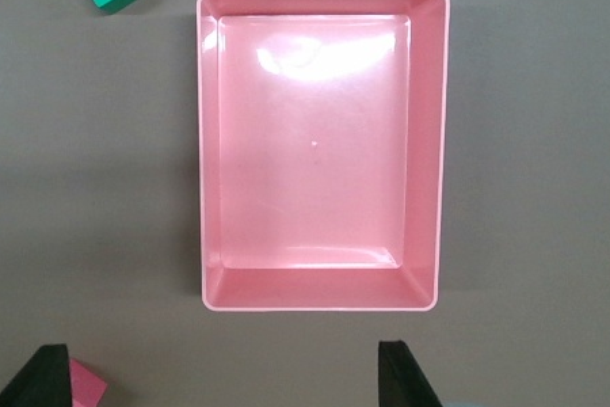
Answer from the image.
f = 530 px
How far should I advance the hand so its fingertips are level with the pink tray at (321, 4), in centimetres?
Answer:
about 40.1 centimetres
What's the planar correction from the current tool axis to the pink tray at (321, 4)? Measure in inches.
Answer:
right by 3.1 inches, up by 6.8 inches
